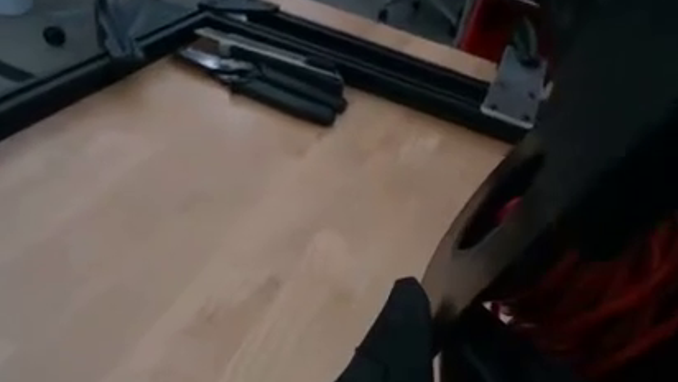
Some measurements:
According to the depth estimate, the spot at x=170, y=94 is 45 cm from the camera.
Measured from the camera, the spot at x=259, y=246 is 33 cm away.
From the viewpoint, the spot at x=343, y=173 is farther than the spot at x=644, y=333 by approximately 31 cm.
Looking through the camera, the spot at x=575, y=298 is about 10 cm away.
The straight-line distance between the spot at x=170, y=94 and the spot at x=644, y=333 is 42 cm.
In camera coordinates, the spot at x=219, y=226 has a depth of 34 cm.
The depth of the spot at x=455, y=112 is 49 cm.
